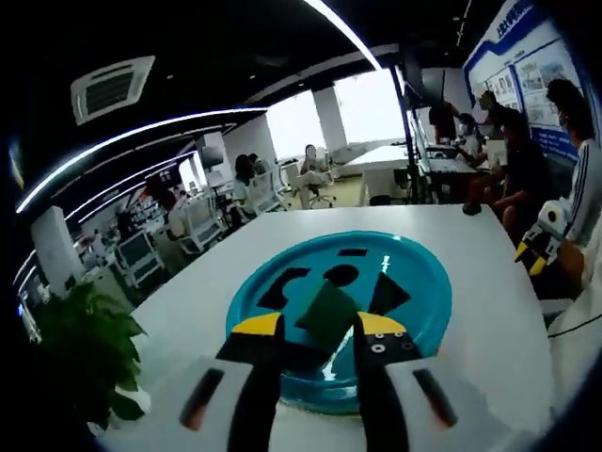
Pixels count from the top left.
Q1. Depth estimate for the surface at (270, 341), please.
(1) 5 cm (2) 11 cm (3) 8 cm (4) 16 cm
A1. (3) 8 cm

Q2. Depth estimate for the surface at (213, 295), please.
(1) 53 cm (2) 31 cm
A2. (1) 53 cm

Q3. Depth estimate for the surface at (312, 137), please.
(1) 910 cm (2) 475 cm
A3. (2) 475 cm

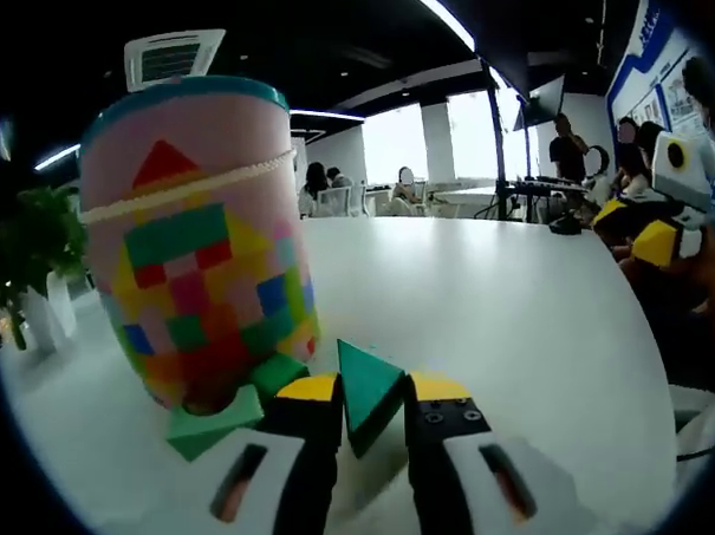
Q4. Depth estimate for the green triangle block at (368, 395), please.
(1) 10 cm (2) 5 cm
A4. (1) 10 cm

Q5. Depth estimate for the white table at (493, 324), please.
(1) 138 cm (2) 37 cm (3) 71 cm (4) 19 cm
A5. (4) 19 cm

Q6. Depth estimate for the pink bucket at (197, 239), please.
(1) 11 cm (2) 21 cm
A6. (1) 11 cm

